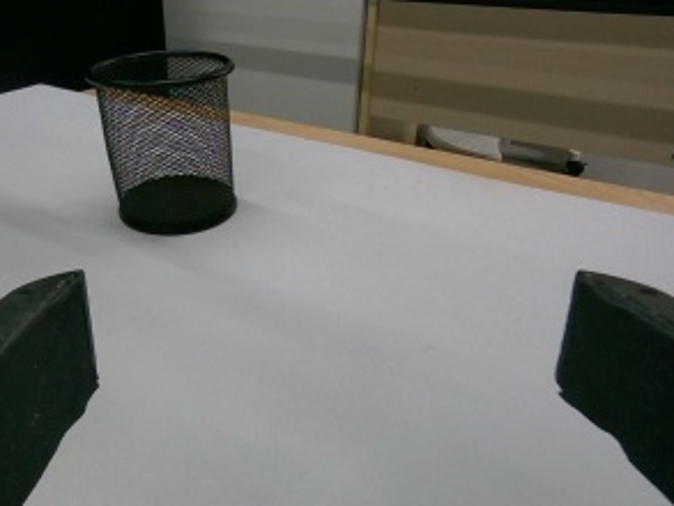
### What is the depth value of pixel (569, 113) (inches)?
Somewhere near 52.4 in.

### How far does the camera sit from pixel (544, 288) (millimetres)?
That's 290 mm.

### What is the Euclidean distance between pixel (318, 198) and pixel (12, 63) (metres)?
That's roughly 0.992 m.

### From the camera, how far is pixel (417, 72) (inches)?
About 56.6 in from the camera.

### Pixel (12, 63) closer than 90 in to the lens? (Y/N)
Y

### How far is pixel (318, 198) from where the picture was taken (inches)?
Roughly 14.7 in.

